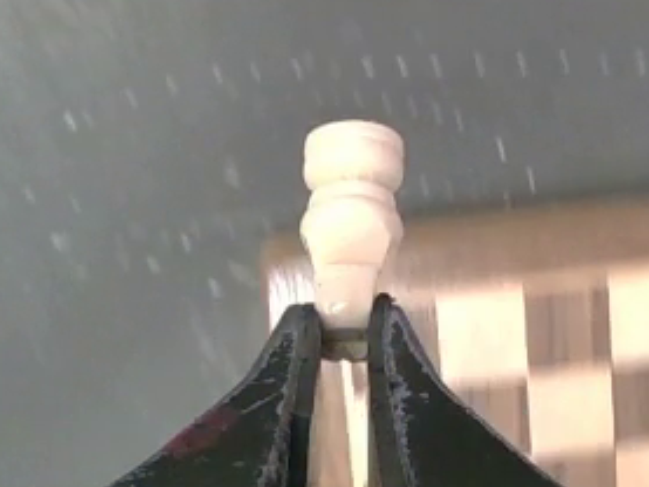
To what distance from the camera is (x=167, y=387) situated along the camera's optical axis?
33.5 cm

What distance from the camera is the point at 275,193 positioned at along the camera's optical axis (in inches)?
12.69

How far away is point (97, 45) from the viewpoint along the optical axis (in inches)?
12.13

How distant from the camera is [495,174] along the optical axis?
1.066 feet

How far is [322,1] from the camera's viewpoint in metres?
0.31

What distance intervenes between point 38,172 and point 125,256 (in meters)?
0.04

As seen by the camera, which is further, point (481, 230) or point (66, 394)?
point (66, 394)

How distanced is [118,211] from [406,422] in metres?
0.24

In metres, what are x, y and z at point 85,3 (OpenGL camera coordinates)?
(-0.079, 0.080, -0.305)

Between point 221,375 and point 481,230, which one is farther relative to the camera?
point 221,375

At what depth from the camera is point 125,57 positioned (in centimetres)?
30.9

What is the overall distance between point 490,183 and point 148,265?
124mm

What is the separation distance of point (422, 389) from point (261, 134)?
222 mm

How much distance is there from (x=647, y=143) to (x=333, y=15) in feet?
0.40

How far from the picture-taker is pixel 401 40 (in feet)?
1.03

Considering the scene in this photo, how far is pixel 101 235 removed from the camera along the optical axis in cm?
32.2

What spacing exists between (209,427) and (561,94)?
255 mm

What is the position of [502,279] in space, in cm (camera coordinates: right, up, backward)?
(6.0, -1.2, -30.7)

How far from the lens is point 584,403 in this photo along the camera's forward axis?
318mm

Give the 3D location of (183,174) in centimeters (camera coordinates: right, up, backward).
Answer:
(-4.8, 2.4, -31.9)

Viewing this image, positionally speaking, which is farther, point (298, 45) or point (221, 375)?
point (221, 375)
